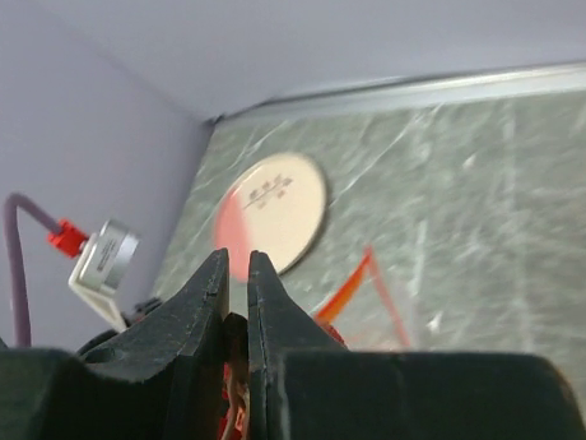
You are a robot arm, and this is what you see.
(1) Pixel [315, 218] from pixel [238, 15], distance in centimetres? Just the number.
Solution: 29.7
(2) Which one is more distant from the lens: pixel [294, 46] or pixel [249, 176]?
Solution: pixel [249, 176]
(3) distance camera pixel [326, 299]
Use centimetres. Just the number.
Solution: 64.7
(4) How far off is pixel [315, 218] from whoever took this picture in centimetres? Just the number.
Solution: 69.8
(5) From this vantage point, how far off is pixel [269, 12] in centimetres? Just the number.
Solution: 65.1
(6) What's the camera depth reading for pixel [531, 202] in centimetres? Just the number.
Solution: 54.7
(7) How far does the camera sit from pixel [238, 15] in centimetres? Just the number.
Solution: 67.0
